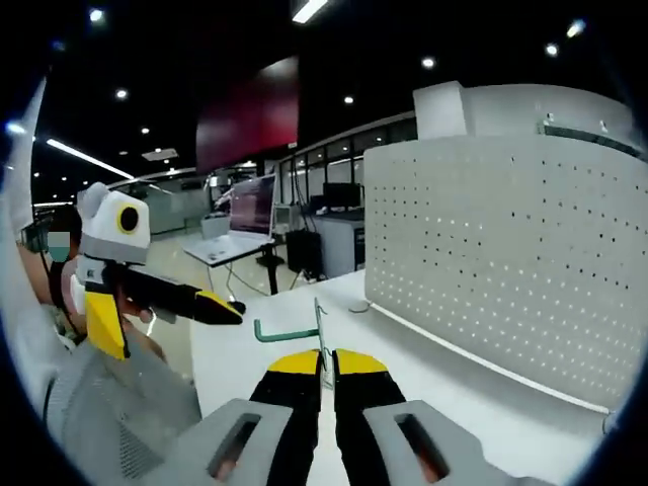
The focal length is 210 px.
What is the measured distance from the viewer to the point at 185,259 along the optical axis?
12.134 feet

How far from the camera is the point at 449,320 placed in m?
0.33

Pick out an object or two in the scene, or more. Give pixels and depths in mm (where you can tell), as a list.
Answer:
- mounting plate (506, 252): 228 mm
- green hook assembly (277, 337)

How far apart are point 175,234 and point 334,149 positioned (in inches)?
196.85

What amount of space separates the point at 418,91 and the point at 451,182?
2966 millimetres

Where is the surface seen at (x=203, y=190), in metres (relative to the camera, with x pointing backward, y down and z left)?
(-5.275, -1.730, 3.591)

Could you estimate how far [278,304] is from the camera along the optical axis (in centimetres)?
54.4

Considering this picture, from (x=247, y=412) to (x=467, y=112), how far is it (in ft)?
10.03

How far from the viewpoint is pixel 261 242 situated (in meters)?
0.75

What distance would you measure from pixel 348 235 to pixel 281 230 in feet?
10.26

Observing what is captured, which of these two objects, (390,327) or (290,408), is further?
(390,327)

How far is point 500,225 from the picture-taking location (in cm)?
23.1

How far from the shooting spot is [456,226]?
298 millimetres

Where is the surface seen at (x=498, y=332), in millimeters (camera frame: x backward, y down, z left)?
(-243, 132, -276)

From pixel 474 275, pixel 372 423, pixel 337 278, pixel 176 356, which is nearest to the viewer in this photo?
pixel 372 423

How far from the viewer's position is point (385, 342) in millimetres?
376

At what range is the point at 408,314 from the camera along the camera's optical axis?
1.364 feet

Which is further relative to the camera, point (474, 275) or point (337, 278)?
point (337, 278)
